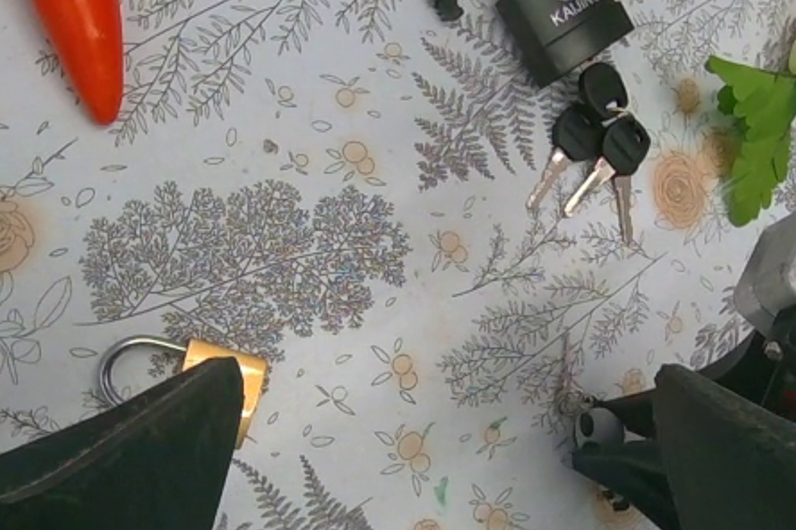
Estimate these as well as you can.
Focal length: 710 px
Operator: Which would survive longer if the image were gradually cropped from the left: the black-headed key seen at x=603, y=94 or the small brass padlock seen at x=257, y=362?
Robot: The black-headed key
Operator: Would the black KAIJING padlock seen at x=563, y=18 have to shift right in the image to move horizontally toward the small brass padlock seen at x=257, y=362?
Robot: No
Operator: Treating the image as a 2D array with row 0 at the bottom, is the black KAIJING padlock seen at x=563, y=18 in a lower-numbered row than the small brass padlock seen at x=257, y=362?
Robot: No
